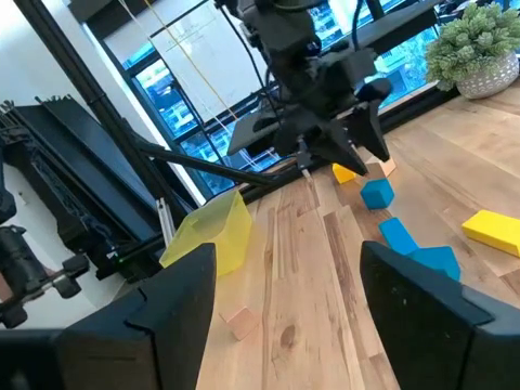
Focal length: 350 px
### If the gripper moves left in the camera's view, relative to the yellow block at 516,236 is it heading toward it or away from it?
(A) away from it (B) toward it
A

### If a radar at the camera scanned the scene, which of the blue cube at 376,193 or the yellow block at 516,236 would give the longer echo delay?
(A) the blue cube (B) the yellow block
A

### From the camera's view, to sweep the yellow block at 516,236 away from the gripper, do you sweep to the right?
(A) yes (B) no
A

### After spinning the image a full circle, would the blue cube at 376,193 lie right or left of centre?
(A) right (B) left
A

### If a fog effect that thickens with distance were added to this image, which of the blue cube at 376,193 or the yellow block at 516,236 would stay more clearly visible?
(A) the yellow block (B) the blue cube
A

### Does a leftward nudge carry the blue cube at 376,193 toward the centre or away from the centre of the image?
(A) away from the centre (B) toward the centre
B

